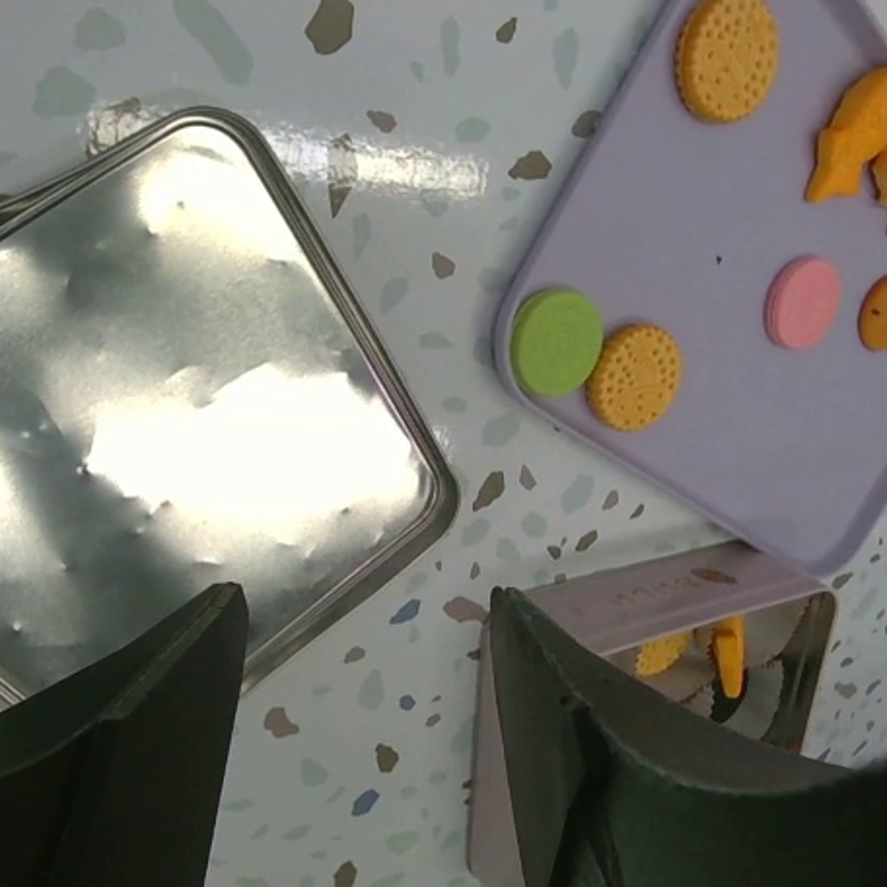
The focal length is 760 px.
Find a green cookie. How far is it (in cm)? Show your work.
Location: (557, 335)
Opposite edges: (557, 288), (557, 395)
Span in pixels = 395 - 288 = 107 px
True span ≈ 4.4 cm
Distance from the camera = focal length × true span / span in pixels = 760 × 4.4 / 107 = 31.3 cm
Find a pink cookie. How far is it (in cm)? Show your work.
Location: (804, 302)
Opposite edges: (788, 346), (817, 257)
Span in pixels = √((817 - 788)² + (346 - 257)²) = 94 px
True span ≈ 4.4 cm
Distance from the camera = focal length × true span / span in pixels = 760 × 4.4 / 94 = 35.6 cm
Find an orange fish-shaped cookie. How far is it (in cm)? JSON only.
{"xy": [876, 106], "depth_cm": 33.5}
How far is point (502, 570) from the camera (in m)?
0.35
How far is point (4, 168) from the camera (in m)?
0.22
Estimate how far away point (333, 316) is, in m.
0.28
